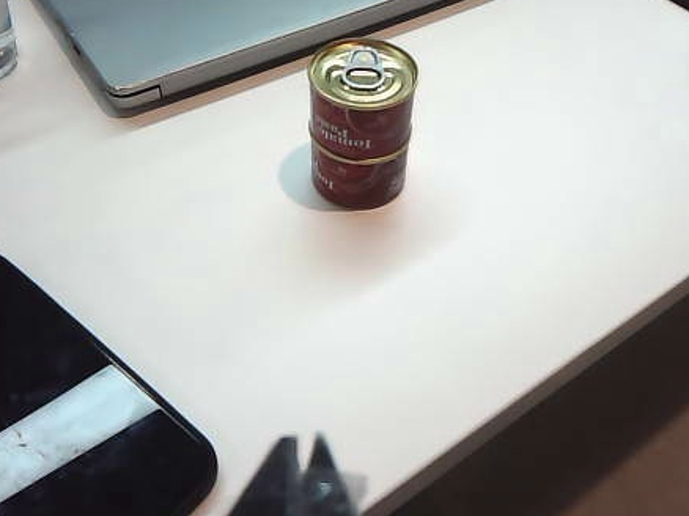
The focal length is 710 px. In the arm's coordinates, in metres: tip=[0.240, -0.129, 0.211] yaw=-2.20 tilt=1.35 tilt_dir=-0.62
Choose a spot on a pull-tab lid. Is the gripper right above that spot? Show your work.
Pull-tab lid: at (364, 74)
Going straight down, the gripper lands: below the picture
Gap right in the picture ~ 0.000 m
Gap up in the picture ~ 0.250 m
Picture right, in the arm's axes = (cos(yaw), sin(yaw)) = (cos(-2.20), sin(-2.20)) = (-0.589, -0.808)
Picture up, in the arm's axes = (-sin(yaw), cos(yaw)) = (0.808, -0.589)
Move = gap right * picture right + gap up * picture up = 0.000 * (-0.589, -0.808) + 0.250 * (0.808, -0.589) = (0.202, -0.147) m
Target = tip + move = (0.240, -0.129) + (0.202, -0.147) = (0.442, -0.276) m
Length of the move = sqrt(0.202**2 + (-0.147)**2) = 0.250 m
Lined up (within 0.02 m)? 0.250 >= 0.02, so no
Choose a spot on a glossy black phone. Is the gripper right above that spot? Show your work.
Glossy black phone: at (21, 430)
Going straight down, the gripper lands: below the picture
Gap right in the picture ~ -0.129 m
Gap up in the picture ~ 0.095 m
Picture right, in the arm's axes = (cos(yaw), sin(yaw)) = (cos(-2.20), sin(-2.20)) = (-0.589, -0.808)
Picture up, in the arm's axes = (-sin(yaw), cos(yaw)) = (0.808, -0.589)
Move = gap right * picture right + gap up * picture up = -0.129 * (-0.589, -0.808) + 0.095 * (0.808, -0.589) = (0.153, 0.048) m
Target = tip + move = (0.240, -0.129) + (0.153, 0.048) = (0.393, -0.081) m
Length of the move = sqrt(0.153**2 + 0.048**2) = 0.160 m
Lined up (within 0.02 m)? 0.160 >= 0.02, so no
